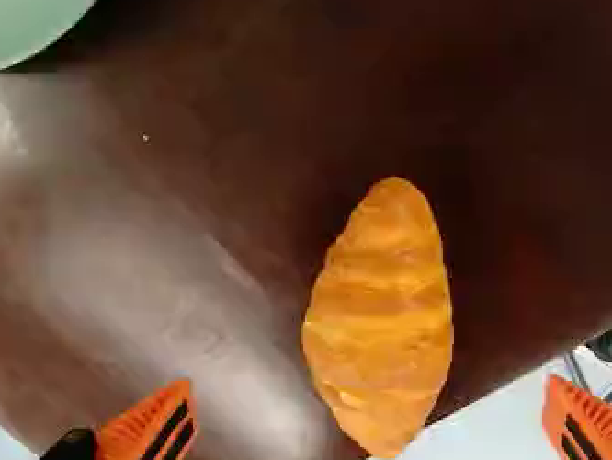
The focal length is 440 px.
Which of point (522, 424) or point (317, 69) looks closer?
point (317, 69)

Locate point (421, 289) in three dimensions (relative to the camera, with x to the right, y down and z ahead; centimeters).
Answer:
(4.7, 2.4, 17.1)

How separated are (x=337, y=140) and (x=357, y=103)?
1.7cm

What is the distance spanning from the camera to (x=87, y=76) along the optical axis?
221 mm

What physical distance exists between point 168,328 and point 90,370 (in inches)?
2.62

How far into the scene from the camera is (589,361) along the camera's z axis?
87.8cm

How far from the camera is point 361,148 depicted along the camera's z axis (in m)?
0.195

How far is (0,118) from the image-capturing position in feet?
0.787

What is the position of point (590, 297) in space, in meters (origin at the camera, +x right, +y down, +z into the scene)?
(0.129, 0.030, 0.183)

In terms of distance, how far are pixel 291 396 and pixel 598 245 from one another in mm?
176

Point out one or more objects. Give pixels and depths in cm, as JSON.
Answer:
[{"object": "oval orange bready croissant", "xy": [383, 319], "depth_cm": 17.2}]

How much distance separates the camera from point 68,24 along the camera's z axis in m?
0.193

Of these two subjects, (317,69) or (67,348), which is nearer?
(317,69)

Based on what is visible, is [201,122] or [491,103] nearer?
[491,103]

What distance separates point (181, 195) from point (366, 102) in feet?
0.328

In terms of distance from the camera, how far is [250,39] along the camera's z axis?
0.195m

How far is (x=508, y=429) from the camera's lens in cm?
103.5

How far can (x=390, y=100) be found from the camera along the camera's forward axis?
0.608 feet
